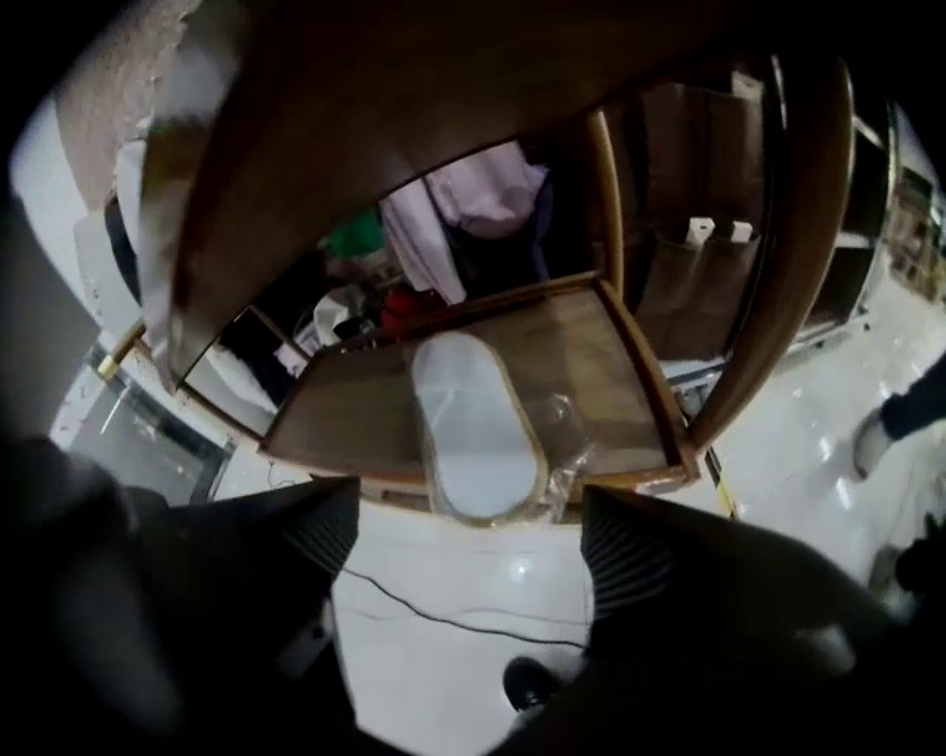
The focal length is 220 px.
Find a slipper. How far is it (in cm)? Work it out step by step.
Pixel: (475, 430)
Opposite edges: (421, 435), (528, 418)
Size in pixels = √((528 - 421)² + (435 - 418)²) = 108 px
Real size ≈ 9.7 cm
Depth = focal length · real size / size in pixels = 220 · 9.7 / 108 = 19.8 cm
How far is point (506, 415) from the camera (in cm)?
18.4
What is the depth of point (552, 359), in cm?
23.8
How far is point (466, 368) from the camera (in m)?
0.237
